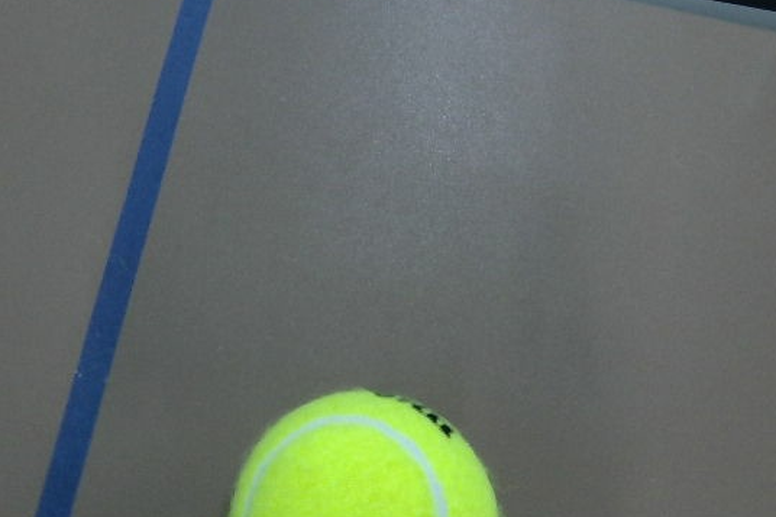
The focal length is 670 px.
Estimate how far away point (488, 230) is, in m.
0.23
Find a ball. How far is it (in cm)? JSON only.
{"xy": [361, 487], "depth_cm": 15.1}
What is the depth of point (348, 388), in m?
0.21
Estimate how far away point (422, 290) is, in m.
0.22
